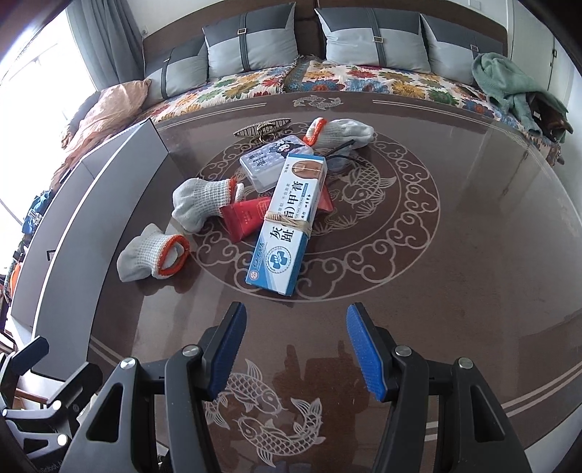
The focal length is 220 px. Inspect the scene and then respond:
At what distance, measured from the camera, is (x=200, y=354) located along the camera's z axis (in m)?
0.07

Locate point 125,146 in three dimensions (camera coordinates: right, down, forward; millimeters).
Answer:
(-306, -188, 286)

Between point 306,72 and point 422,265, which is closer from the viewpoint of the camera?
point 422,265

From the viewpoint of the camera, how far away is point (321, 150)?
28.5 centimetres

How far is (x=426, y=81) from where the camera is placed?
67.3cm

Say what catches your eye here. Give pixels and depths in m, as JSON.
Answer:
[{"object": "table", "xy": [473, 237], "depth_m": 0.210}]

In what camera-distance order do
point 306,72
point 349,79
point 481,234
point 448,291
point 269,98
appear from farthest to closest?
point 306,72 → point 349,79 → point 269,98 → point 481,234 → point 448,291

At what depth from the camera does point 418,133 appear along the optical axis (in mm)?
328

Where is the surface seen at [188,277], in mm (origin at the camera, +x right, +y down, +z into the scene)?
(-125, 32, 240)

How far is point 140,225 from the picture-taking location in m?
0.30

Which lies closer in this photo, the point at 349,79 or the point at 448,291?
the point at 448,291

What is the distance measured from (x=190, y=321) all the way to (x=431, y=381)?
22.3 cm

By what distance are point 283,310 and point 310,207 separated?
9.9 cm

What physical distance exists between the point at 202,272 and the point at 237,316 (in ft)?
0.50

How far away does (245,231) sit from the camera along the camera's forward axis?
24.8cm

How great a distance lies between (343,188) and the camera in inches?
10.78

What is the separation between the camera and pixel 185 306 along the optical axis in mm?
221

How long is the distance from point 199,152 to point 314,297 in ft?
1.17
